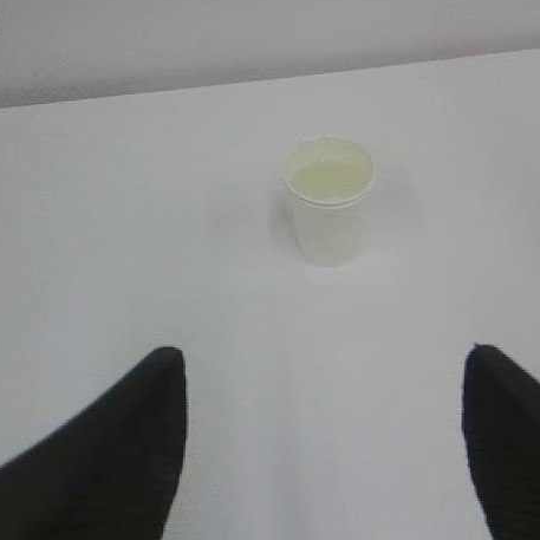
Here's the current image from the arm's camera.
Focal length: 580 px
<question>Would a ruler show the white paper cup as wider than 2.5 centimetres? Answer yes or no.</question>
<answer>yes</answer>
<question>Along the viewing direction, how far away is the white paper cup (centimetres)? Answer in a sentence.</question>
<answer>The white paper cup sits 41.5 centimetres from the camera.</answer>
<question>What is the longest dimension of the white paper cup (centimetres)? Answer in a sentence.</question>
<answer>A ruler laid along the white paper cup would read about 10.1 centimetres.</answer>
